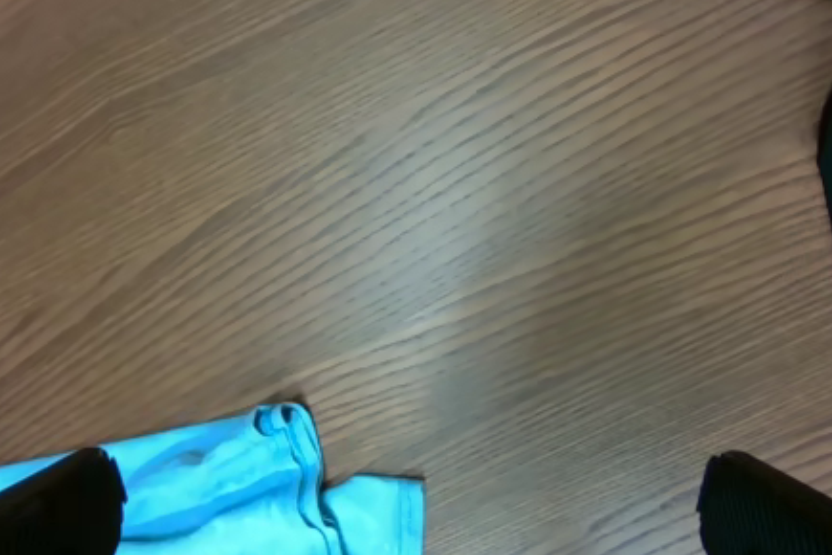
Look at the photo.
[request] In this wrist-cam shot, is the blue cloth at (x=238, y=534) on the left or the right side of the fingers?
[reply] left
[request] Ignoring left-right and up-down, how far ahead of the fingers along the gripper's axis is the blue cloth at (x=238, y=534)? Roughly is fine. Say it as you would aloud.
[reply] twenty-two centimetres
[request] From what the wrist cam shows, up or down to be dead-on the blue cloth at (x=238, y=534)?
[reply] down
